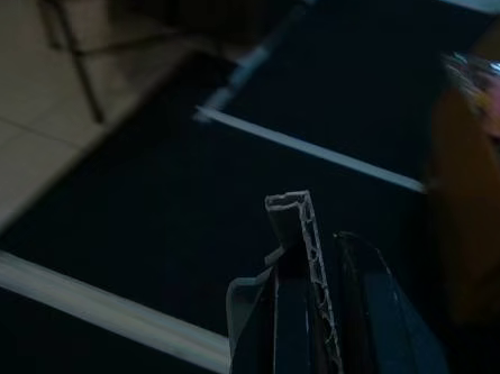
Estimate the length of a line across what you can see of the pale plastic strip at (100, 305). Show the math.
Real span ≈ 6.1 cm
Edge pixels: (94, 324), (106, 292)
Span in pixels = sqrt((106 - 94)^2 + (324 - 292)^2) = 34 px
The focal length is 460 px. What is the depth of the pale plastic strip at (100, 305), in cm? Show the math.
Depth = focal length * real span / span in pixels = 460 * 6.1 / 34 = 82.5 cm
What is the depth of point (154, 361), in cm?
80.5
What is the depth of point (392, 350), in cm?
6.9
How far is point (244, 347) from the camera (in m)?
0.072
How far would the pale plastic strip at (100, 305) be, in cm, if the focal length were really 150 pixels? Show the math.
Depth = focal length * real span / span in pixels = 150 * 6.1 / 34 = 26.9 cm
